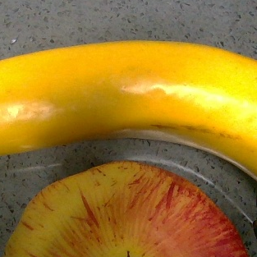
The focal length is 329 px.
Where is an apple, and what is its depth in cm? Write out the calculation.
Position in the image: (129, 249)
Edge pixels: (11, 237), (240, 237)
Size in pixels = 240 - 11 = 229 px
Physical size ≈ 5.6 cm
Depth = focal length × physical size / size in pixels = 329 × 5.6 / 229 = 8.0 cm
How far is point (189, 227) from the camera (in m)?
0.07
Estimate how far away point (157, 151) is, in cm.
14.4
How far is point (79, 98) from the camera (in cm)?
11.4
